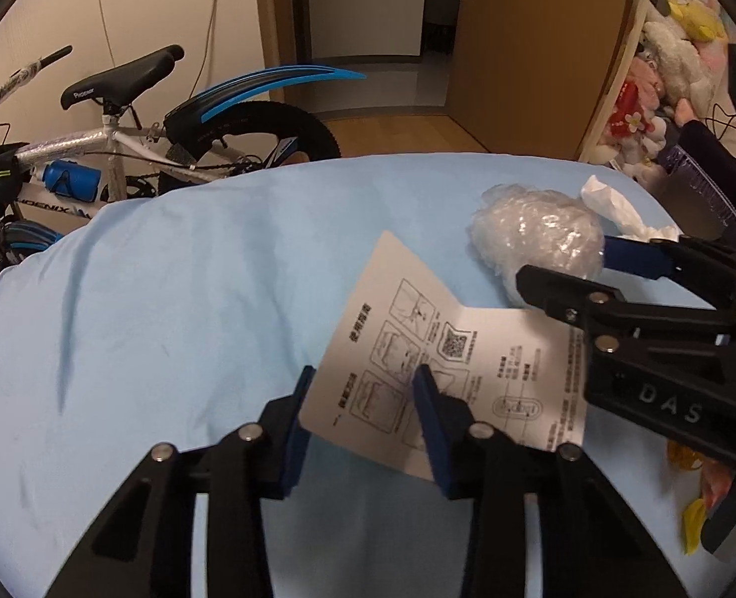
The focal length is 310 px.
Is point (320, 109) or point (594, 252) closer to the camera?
point (594, 252)

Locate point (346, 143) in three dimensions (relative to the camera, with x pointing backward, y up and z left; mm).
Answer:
(-1140, 636, 87)

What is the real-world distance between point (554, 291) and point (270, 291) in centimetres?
13.1

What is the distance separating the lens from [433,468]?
7.7 cm

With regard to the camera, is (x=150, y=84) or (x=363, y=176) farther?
(x=150, y=84)

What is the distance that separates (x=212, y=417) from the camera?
4.52 inches

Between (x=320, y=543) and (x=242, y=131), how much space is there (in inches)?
24.70

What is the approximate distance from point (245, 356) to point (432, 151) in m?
1.214

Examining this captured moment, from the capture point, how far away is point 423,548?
89 mm

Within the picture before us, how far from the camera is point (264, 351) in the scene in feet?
0.439

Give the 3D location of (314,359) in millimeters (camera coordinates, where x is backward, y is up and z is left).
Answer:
(-132, -27, 24)

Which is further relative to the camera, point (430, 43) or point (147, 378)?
point (430, 43)

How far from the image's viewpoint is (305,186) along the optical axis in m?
0.199

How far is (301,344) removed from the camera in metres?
0.136

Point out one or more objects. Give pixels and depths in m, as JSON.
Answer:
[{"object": "ball", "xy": [534, 233], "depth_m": 0.118}, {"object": "white printed instruction sheet", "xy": [445, 358], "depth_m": 0.134}, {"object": "tissue", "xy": [614, 204], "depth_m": 0.168}, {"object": "light blue bed", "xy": [166, 298], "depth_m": 0.146}]

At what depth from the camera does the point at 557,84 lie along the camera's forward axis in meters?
0.619

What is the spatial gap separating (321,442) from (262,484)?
0.053m

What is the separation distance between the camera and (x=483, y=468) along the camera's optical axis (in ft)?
0.215
